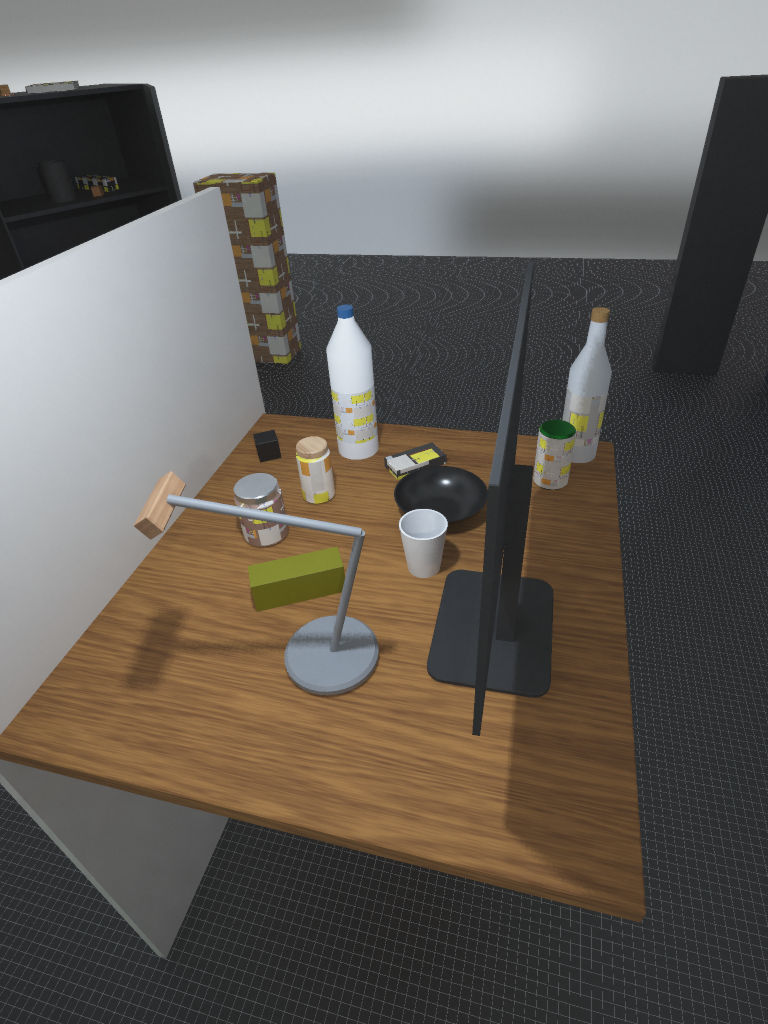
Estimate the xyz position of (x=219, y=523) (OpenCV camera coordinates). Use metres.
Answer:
(-0.311, 0.022, 1.132)

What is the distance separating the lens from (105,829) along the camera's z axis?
104.6 centimetres

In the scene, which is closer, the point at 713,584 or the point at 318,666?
the point at 318,666

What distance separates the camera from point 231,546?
42.43 inches

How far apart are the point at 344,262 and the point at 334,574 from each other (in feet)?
16.104

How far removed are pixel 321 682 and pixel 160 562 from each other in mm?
415

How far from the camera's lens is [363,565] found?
102.0 cm

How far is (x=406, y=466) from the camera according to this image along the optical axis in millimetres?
1204

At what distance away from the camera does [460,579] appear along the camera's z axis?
96.7 centimetres

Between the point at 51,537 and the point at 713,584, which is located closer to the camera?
the point at 51,537

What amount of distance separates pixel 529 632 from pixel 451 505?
12.89 inches

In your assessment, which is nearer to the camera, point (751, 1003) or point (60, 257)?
point (60, 257)

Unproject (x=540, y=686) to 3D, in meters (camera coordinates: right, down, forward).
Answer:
(0.210, 0.234, 0.802)

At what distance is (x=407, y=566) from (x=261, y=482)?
0.953 ft

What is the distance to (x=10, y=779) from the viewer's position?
32.59 inches

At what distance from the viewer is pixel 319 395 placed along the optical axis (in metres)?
3.328

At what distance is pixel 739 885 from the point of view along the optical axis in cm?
135.2
